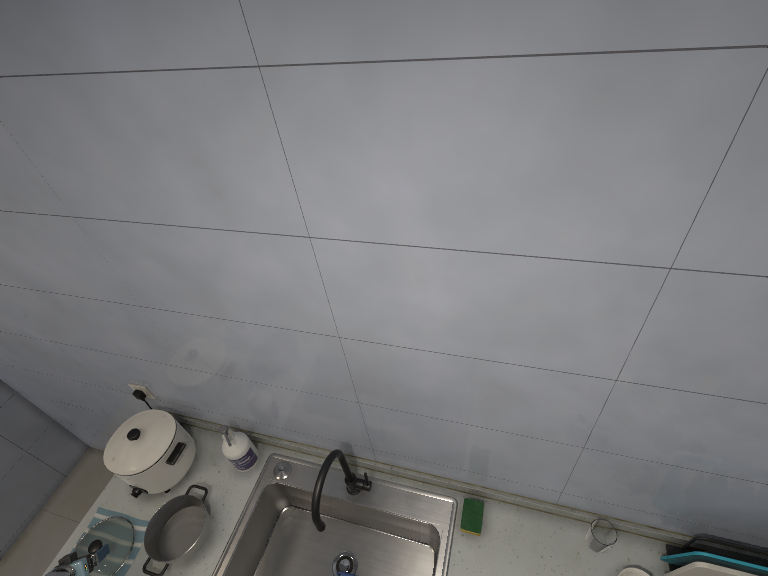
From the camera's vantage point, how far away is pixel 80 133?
0.764m

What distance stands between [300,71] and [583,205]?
439mm

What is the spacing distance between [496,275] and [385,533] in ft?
4.025

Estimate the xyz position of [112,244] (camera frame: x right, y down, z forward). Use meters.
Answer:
(-0.646, -0.103, 0.985)

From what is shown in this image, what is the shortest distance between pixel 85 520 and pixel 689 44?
205.5cm

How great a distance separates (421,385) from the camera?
3.422 feet

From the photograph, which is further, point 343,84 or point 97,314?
point 97,314

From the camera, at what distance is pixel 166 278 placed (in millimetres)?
1023

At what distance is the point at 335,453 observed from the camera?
1.214 metres

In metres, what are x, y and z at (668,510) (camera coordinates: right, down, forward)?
(0.783, 0.612, 1.140)

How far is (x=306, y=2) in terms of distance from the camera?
508mm

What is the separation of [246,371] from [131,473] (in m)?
0.577

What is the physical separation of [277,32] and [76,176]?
0.590 m

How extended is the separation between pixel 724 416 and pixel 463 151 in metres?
0.752

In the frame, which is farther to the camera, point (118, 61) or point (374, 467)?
point (374, 467)

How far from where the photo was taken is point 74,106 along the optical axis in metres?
0.723

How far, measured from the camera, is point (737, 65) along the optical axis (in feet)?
1.434

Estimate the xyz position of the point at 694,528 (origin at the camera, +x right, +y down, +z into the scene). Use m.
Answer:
(0.878, 0.680, 1.171)

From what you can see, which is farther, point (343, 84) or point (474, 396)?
point (474, 396)

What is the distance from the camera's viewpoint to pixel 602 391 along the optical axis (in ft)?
2.841

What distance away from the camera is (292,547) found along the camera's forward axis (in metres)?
1.518

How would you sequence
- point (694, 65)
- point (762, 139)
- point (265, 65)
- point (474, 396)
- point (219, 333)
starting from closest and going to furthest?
point (694, 65) → point (762, 139) → point (265, 65) → point (474, 396) → point (219, 333)

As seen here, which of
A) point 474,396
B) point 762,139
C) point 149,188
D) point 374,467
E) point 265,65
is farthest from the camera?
point 374,467
